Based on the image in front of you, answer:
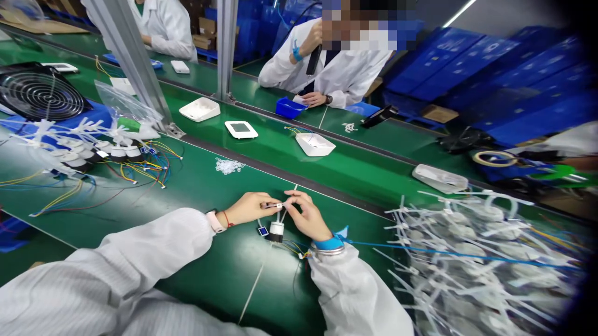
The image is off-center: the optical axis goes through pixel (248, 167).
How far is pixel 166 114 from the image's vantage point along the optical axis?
39.3 cm

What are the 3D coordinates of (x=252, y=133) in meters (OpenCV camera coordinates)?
(0.015, -0.159, 0.508)

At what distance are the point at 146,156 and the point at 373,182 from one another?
0.691m

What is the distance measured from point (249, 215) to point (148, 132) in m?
0.402

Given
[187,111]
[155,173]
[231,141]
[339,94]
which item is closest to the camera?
[155,173]

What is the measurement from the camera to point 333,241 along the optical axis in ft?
0.869

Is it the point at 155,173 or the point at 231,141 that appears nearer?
the point at 155,173

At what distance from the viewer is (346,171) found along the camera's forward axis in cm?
48.8

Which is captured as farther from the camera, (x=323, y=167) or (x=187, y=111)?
(x=187, y=111)

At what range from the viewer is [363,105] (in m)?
1.402

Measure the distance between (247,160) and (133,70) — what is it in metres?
0.343

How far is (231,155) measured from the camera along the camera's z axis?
1.421 feet

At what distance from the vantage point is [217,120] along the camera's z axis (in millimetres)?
574

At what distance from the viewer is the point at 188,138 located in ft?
1.497

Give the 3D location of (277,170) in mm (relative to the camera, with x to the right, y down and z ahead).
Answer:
(86, 10, 429)

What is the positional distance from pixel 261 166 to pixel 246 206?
0.183 metres

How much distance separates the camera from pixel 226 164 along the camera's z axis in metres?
0.404

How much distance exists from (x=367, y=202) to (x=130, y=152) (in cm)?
64.8

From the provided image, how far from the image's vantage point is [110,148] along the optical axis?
34.0cm

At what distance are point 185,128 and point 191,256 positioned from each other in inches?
18.85

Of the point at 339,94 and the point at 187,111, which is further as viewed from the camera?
the point at 339,94

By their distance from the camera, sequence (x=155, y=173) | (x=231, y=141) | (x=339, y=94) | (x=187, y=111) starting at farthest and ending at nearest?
(x=339, y=94) → (x=187, y=111) → (x=231, y=141) → (x=155, y=173)

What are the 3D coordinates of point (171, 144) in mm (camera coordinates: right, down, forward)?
(-225, -90, 428)
